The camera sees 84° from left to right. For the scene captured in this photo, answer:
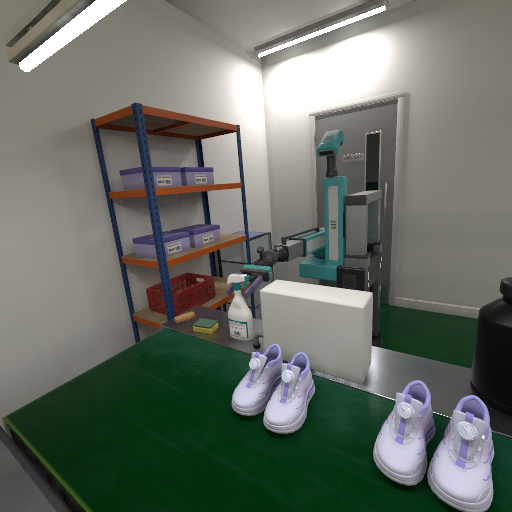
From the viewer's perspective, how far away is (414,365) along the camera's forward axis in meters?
0.89

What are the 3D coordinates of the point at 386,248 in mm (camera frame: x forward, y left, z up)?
(2884, -1339, 77)

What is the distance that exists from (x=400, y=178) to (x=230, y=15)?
6.654 ft

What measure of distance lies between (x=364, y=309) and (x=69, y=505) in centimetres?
81.3

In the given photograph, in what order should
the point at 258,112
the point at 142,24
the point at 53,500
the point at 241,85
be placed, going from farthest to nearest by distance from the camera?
the point at 258,112
the point at 241,85
the point at 142,24
the point at 53,500

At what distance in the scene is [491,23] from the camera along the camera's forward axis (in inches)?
82.39

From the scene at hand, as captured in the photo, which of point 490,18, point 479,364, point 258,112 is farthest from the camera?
point 258,112

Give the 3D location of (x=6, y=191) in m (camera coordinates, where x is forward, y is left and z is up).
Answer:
(1.390, 1.234, 0.319)

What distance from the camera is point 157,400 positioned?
2.744ft

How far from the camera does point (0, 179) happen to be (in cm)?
136.8

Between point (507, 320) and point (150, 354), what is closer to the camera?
point (507, 320)

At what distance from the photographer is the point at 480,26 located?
6.981ft

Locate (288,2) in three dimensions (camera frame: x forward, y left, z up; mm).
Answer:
(2190, -253, 1975)

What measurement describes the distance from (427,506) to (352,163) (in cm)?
281.2

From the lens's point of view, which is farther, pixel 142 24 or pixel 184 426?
pixel 142 24

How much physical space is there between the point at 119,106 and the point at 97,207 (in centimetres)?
68.1

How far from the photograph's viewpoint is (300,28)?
257.6cm

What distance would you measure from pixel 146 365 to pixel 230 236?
1.44 meters

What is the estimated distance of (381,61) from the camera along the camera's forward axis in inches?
99.13

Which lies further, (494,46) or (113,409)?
(494,46)

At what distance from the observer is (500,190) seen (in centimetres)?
229.4

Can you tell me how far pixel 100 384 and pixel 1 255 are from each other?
0.98 m

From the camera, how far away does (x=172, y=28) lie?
2.13m
